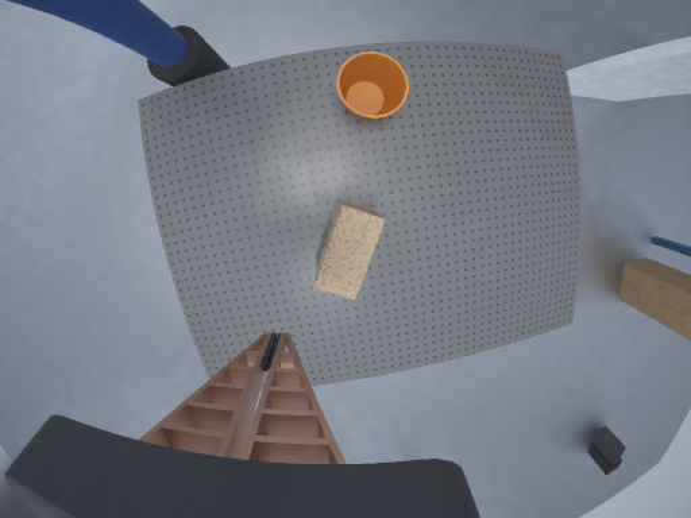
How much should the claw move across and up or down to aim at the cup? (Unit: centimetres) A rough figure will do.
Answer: right: 8, then up: 20
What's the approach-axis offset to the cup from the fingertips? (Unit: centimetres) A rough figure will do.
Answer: 29
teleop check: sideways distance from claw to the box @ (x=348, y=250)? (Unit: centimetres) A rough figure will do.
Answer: right: 5
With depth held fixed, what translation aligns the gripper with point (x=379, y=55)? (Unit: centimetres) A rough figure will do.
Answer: right: 8, then up: 22
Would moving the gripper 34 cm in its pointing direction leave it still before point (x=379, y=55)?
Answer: No
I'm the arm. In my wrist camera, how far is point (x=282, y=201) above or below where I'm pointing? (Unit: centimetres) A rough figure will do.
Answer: up: 4
